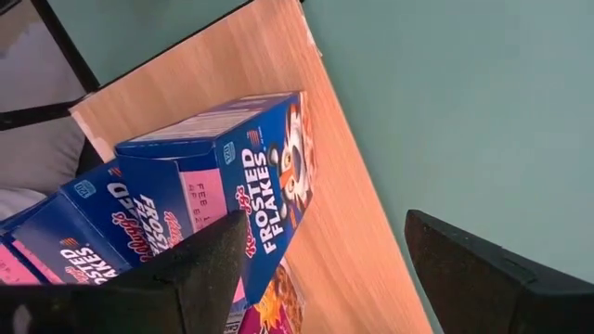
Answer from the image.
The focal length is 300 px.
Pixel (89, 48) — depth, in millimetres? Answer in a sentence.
Measured from the camera, pixel (89, 48) is 267 mm away.
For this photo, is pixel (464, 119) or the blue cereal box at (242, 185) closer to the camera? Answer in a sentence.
Pixel (464, 119) and the blue cereal box at (242, 185) differ in depth, and the closer of them is the blue cereal box at (242, 185).
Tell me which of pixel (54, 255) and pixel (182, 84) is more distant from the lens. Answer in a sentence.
Ranking pixel (54, 255) and pixel (182, 84) by depth, the farther comes out as pixel (182, 84).
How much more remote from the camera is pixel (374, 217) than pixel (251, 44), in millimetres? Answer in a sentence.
The additional distance from the camera to pixel (374, 217), beyond pixel (251, 44), is 34 mm.
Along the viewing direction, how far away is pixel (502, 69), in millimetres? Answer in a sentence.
By my estimate, pixel (502, 69) is 219 mm from the camera.
